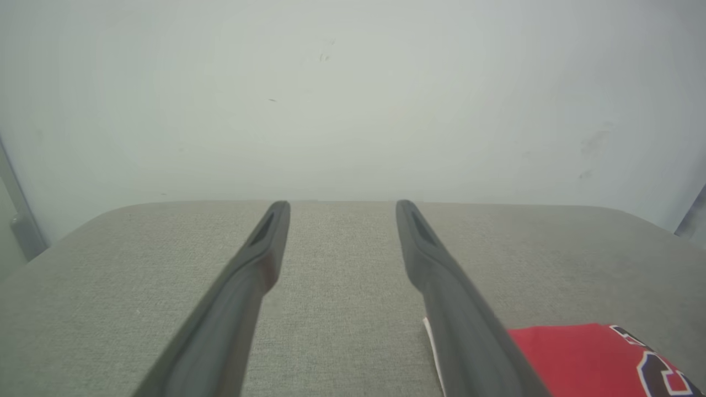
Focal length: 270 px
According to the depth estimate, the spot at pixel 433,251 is 0.077 m from the camera.
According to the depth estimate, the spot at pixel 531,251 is 0.386 m from the camera.
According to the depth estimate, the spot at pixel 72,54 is 0.497 m from the camera.
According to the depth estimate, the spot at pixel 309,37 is 0.535 m from the camera.
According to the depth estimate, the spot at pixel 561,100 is 0.646 m from the camera.
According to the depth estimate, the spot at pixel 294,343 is 0.235 m from the camera.
